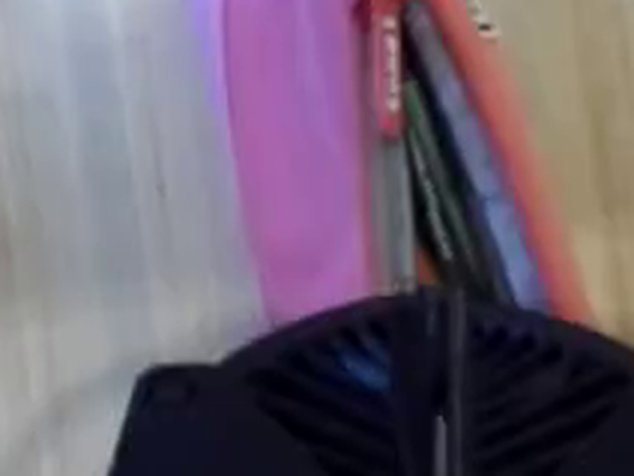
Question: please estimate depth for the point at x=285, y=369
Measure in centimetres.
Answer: about 17 cm

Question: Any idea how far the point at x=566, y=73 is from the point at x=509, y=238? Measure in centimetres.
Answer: about 11 cm

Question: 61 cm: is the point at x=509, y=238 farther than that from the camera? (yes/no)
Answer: no

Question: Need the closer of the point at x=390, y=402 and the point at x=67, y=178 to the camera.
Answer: the point at x=390, y=402

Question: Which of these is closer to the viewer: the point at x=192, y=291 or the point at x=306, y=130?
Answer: the point at x=306, y=130

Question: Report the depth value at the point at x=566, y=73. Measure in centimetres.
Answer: about 34 cm

